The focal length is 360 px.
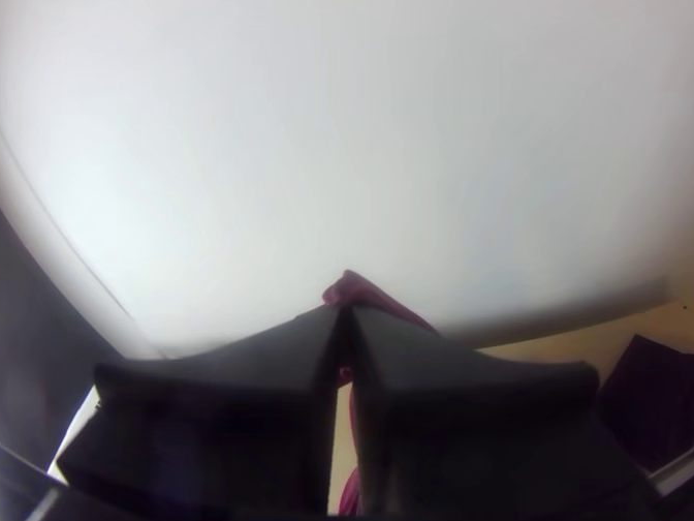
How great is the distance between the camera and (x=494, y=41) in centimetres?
34.8

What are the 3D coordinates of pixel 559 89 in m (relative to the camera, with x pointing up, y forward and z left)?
(0.215, 0.363, -0.280)

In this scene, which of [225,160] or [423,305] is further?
[423,305]

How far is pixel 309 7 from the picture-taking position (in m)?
0.372

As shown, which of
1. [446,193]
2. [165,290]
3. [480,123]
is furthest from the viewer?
[165,290]

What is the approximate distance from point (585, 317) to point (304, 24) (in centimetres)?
73.8

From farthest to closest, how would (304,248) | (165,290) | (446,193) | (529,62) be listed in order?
(165,290) > (304,248) > (446,193) > (529,62)

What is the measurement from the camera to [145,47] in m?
0.452

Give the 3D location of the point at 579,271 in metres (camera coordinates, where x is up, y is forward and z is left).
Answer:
(-0.031, 0.544, -0.420)

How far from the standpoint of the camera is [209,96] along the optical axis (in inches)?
19.48

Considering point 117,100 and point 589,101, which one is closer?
point 589,101

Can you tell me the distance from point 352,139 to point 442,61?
17.1 centimetres

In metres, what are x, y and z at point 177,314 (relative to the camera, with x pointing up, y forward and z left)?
(-0.177, 0.991, 0.516)

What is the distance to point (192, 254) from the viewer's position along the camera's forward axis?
2.528ft

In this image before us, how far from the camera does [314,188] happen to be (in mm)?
563

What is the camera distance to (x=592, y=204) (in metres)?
0.457

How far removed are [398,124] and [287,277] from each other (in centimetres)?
39.8

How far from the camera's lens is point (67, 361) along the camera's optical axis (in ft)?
4.207

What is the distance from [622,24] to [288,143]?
523 millimetres

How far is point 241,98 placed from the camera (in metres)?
0.486

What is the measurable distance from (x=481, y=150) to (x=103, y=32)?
69.9 centimetres

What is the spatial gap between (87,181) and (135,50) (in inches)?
17.09

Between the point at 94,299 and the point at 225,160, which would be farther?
the point at 94,299
